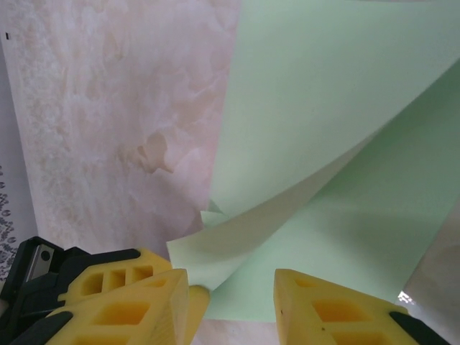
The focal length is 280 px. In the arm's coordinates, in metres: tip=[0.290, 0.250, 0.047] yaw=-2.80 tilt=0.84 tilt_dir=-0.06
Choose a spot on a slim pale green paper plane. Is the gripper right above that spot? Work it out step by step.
Slim pale green paper plane: at (325, 71)
Spot straight below the gripper: (297, 248)
Error right in the image ~ 0.010 m
Error up in the image ~ 0.070 m
Image right, in the arm's axes = (cos(yaw), sin(yaw)) = (cos(-2.80), sin(-2.80)) = (-0.942, -0.335)
Image up, in the arm's axes = (-sin(yaw), cos(yaw)) = (0.335, -0.942)
Move = error right * image right + error up * image up = 0.010 * (-0.942, -0.335) + 0.070 * (0.335, -0.942) = (0.014, -0.069) m
New position = tip + move = (0.290, 0.250) + (0.014, -0.069) = (0.304, 0.181) m
Length of the move = sqrt(0.014**2 + (-0.069)**2) = 0.070 m
Lined up (within 0.02 m)? 0.070 >= 0.02, so no
